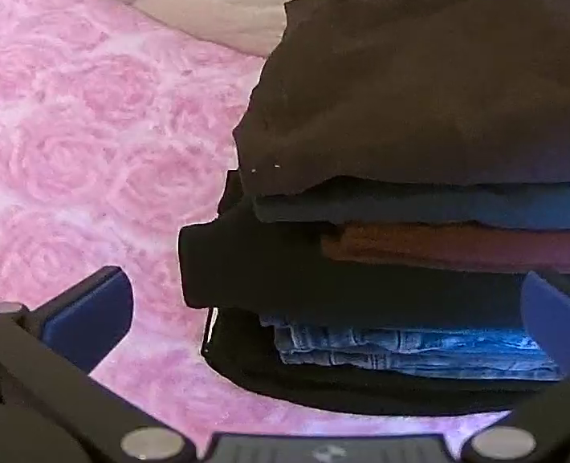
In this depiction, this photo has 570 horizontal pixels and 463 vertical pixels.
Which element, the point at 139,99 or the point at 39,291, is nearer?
the point at 39,291

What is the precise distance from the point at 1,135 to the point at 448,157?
0.53 m

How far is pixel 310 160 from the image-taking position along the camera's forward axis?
0.32 metres

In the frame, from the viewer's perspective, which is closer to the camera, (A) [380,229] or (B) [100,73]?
(A) [380,229]

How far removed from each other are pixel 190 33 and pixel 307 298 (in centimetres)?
52.1

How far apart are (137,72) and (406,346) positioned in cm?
49.1

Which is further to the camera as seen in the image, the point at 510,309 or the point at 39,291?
the point at 39,291

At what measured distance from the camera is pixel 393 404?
46.8 centimetres

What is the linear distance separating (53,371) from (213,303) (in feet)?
0.95

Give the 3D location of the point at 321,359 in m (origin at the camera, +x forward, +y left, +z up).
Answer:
(0.450, -0.027, -0.099)

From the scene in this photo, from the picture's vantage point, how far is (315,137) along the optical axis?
32.9 cm

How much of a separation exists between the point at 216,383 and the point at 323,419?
0.09 metres

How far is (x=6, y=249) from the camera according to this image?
1.784ft

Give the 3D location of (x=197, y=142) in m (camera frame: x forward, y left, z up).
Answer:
(0.649, 0.098, 0.097)

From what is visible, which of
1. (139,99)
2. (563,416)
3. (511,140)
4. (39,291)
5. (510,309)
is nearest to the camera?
(563,416)

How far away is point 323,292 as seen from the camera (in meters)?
0.37

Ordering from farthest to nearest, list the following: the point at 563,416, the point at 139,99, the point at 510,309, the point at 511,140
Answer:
the point at 139,99 > the point at 510,309 > the point at 511,140 > the point at 563,416

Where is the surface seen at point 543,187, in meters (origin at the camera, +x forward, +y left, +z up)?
(0.335, -0.156, 0.023)

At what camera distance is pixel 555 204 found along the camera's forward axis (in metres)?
0.34

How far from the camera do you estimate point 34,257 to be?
0.54 meters

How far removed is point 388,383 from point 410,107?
0.762 feet

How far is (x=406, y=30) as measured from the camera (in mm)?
405

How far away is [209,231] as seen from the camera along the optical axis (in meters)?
0.36
